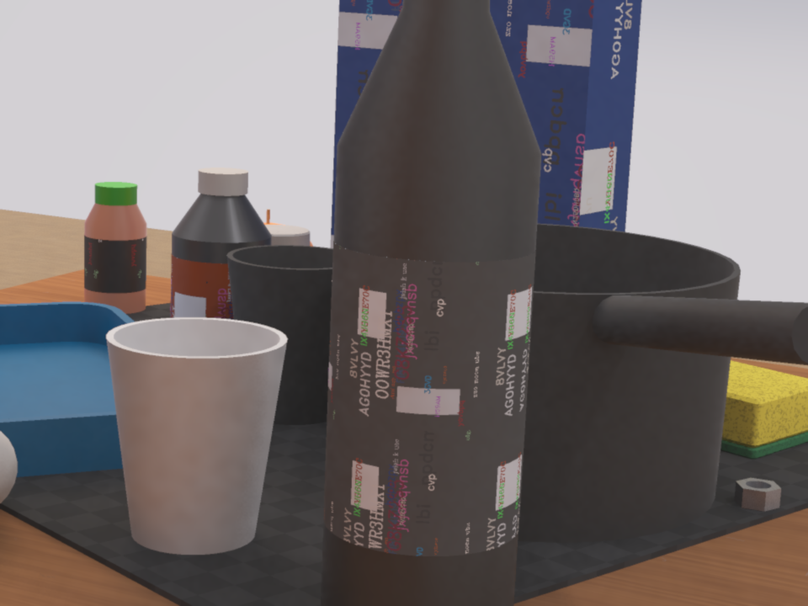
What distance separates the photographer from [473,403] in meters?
0.597

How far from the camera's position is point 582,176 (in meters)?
0.993

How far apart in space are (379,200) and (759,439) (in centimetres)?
37.6

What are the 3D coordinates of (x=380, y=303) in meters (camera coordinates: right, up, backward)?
(-0.009, 0.000, -0.591)

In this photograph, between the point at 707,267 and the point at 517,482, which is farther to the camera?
the point at 707,267

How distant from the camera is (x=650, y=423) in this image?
29.29 inches

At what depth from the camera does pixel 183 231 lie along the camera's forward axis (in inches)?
38.44

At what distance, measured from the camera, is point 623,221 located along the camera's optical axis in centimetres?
104.4

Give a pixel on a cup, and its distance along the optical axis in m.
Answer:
[194,427], 0.689 m

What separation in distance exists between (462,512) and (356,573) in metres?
0.047

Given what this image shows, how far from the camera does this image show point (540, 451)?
73.3cm

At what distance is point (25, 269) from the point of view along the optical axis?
543.4cm

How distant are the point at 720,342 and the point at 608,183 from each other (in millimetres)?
420

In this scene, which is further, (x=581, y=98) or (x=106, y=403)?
(x=581, y=98)

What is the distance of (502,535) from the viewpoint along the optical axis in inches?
24.39

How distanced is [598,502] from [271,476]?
171 millimetres

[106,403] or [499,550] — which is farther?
[106,403]

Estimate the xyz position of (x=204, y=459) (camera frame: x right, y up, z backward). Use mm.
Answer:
(-84, -66, -694)
